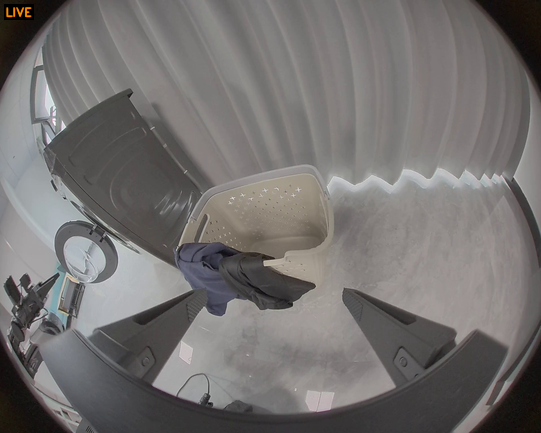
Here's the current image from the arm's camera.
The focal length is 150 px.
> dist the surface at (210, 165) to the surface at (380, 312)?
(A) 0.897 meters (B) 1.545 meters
(A)
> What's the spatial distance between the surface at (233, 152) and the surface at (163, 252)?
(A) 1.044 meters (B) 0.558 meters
(B)
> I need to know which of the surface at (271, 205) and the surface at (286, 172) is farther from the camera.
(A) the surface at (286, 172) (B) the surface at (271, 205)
(B)
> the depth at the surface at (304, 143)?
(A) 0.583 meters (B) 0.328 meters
(A)
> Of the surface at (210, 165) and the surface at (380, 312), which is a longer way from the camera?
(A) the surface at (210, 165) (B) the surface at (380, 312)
(A)
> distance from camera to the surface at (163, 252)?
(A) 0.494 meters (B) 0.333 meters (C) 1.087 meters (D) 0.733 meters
(A)
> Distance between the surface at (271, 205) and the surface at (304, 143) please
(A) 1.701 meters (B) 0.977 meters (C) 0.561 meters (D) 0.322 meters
(D)
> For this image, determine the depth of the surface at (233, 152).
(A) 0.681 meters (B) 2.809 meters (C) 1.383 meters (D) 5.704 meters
(A)
